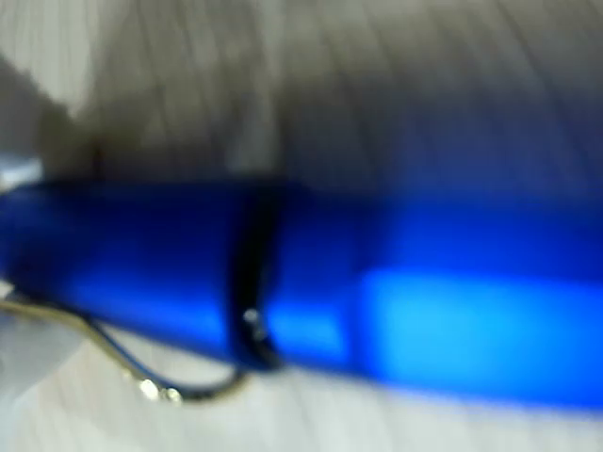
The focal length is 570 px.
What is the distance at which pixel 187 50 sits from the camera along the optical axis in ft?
0.156

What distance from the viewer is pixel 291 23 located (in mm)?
41

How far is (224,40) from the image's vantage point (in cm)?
4.5

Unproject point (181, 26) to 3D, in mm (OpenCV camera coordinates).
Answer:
(-14, -20, 48)

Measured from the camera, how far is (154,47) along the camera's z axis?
0.050 meters

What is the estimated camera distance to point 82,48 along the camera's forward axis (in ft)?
0.190

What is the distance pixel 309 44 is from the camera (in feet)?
0.132

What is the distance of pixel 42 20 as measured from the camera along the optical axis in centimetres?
6.5

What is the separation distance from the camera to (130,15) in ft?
0.172

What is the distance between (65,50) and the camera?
0.060 meters
